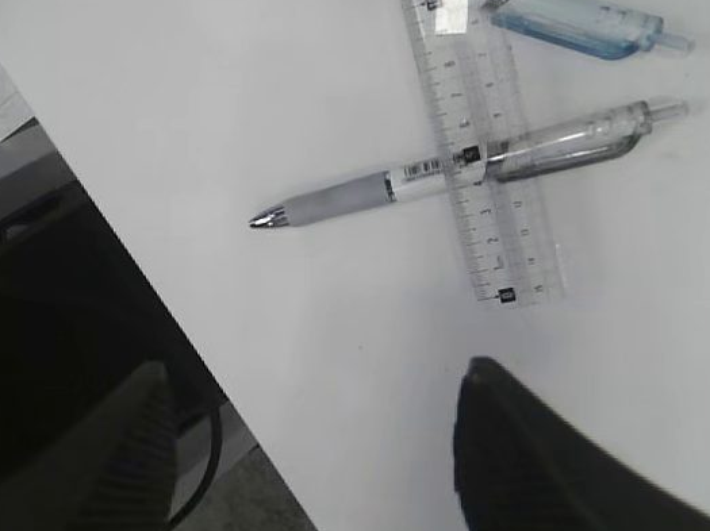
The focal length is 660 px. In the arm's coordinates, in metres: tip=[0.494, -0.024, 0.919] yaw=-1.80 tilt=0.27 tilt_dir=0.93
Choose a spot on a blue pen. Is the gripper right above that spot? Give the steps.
Blue pen: pixel (586, 22)
Going straight down, the gripper lands at: (389, 206)
Offset right in the image ≈ 0.057 m
Offset up in the image ≈ 0.062 m
Image right, in the arm's axes = (cos(yaw), sin(yaw)) = (cos(-1.80), sin(-1.80)) = (-0.227, -0.974)
Image up, in the arm's axes = (-sin(yaw), cos(yaw)) = (0.974, -0.227)
Move = offset right · image right + offset up · image up = 0.057 · (-0.227, -0.974) + 0.062 · (0.974, -0.227) = (0.047, -0.070) m
New position = tip + move = (0.494, -0.024) + (0.047, -0.070) = (0.541, -0.094) m
Distance to move = √(0.047² + (-0.070)²) = 0.084 m
Lined up (within 0.02 m)? 0.084 ≥ 0.02, so no
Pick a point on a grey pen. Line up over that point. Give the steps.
Grey pen: pixel (451, 169)
Going straight down, the gripper lands at: (389, 206)
Offset right in the image ≈ 0.020 m
Offset up in the image ≈ 0.014 m
Image right, in the arm's axes = (cos(yaw), sin(yaw)) = (cos(-1.80), sin(-1.80)) = (-0.227, -0.974)
Image up, in the arm's axes = (-sin(yaw), cos(yaw)) = (0.974, -0.227)
Move = offset right · image right + offset up · image up = 0.020 · (-0.227, -0.974) + 0.014 · (0.974, -0.227) = (0.009, -0.023) m
New position = tip + move = (0.494, -0.024) + (0.009, -0.023) = (0.503, -0.047) m
Distance to move = √(0.009² + (-0.023)²) = 0.025 m
Lined up to begin with (within 0.02 m)? 0.025 ≥ 0.02, so no
